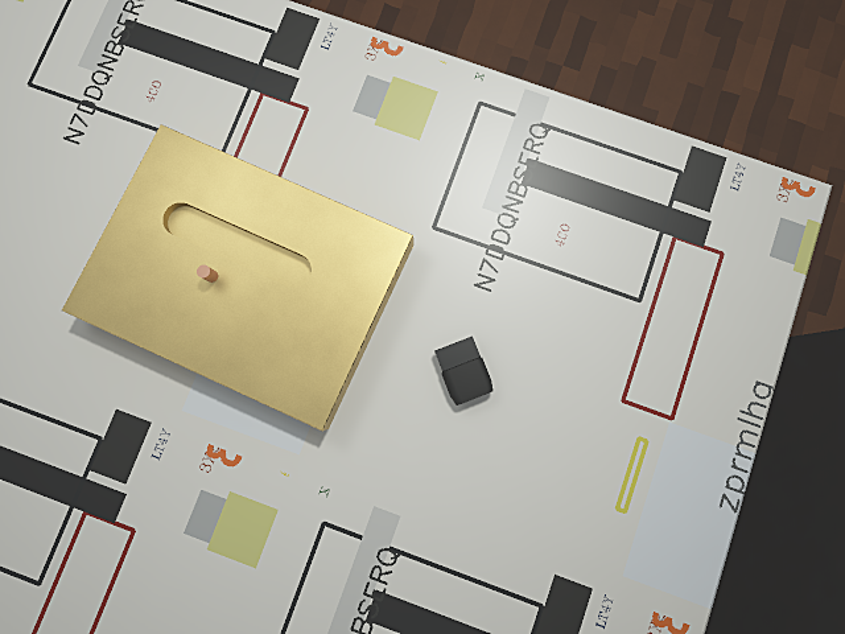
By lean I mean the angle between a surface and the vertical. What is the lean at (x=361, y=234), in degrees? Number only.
90
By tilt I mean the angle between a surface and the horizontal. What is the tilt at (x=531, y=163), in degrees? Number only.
0
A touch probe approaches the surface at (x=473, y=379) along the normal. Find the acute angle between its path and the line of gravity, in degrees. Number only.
0
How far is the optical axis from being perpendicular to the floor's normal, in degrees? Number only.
83
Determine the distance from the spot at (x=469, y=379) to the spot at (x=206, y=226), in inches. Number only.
7
